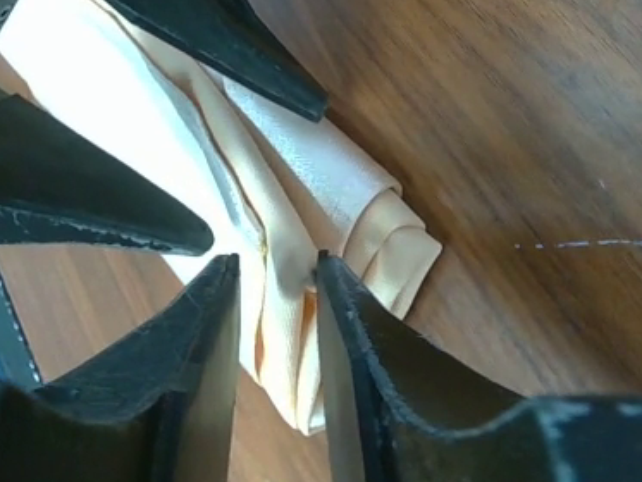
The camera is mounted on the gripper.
Operator: Between the surface at <341, 147> and the surface at <319, 286>, which is at greater depth? Reply in plain English.
Robot: That's the surface at <341, 147>.
Operator: Is the surface at <73, 314> nearer to the point the photo was taken from than the surface at <128, 298>?
Robot: no
Operator: Estimate the camera's range to the surface at <513, 291>. Reply in plain English.
Robot: Roughly 159 millimeters from the viewpoint.
